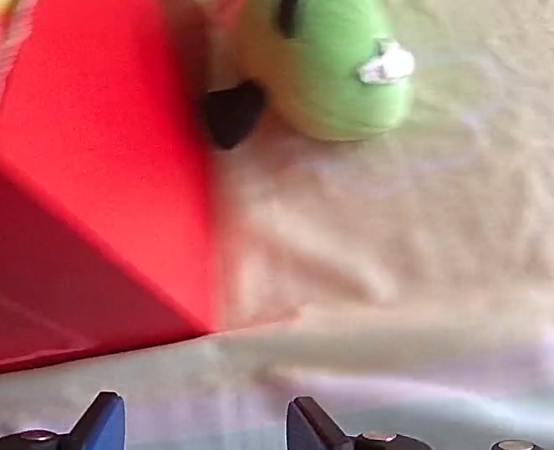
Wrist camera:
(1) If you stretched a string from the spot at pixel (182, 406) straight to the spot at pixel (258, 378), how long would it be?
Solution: 31 mm
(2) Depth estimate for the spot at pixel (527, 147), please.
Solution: 228 mm
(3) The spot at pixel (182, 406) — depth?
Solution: 220 mm
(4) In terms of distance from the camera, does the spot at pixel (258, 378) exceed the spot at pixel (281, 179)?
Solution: No
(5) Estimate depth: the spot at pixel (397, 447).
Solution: 91 mm
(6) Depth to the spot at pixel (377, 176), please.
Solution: 247 mm
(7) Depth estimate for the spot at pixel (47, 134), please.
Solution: 158 mm
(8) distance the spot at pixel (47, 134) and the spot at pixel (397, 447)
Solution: 120 mm
